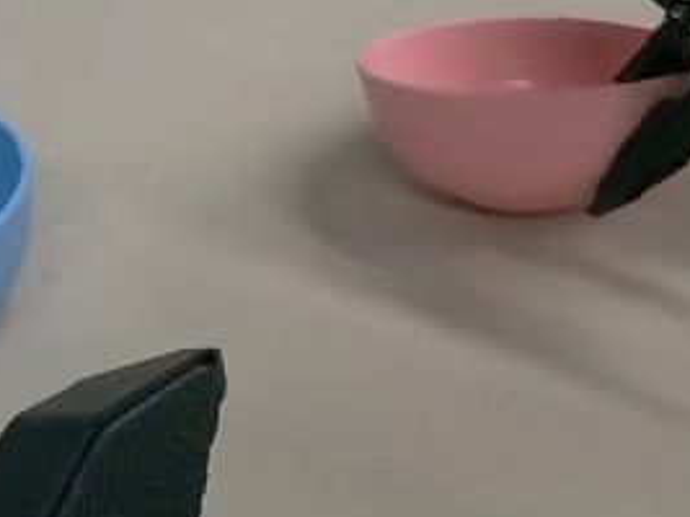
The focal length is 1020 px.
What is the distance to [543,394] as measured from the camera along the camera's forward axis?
0.315m

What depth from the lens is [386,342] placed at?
1.122ft

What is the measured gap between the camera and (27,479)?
0.237 ft

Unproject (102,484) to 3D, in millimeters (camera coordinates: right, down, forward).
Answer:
(-17, 16, 75)

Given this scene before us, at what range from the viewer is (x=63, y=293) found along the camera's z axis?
0.375m

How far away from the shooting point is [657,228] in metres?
0.382

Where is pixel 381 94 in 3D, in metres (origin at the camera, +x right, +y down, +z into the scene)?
(0.015, -0.062, 0.393)

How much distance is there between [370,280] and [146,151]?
0.469 feet

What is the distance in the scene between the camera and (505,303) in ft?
1.160

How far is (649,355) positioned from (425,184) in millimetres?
130

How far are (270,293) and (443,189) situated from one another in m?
0.084

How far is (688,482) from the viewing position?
0.281 m

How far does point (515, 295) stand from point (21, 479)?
29.5 centimetres

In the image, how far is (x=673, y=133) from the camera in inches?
14.05
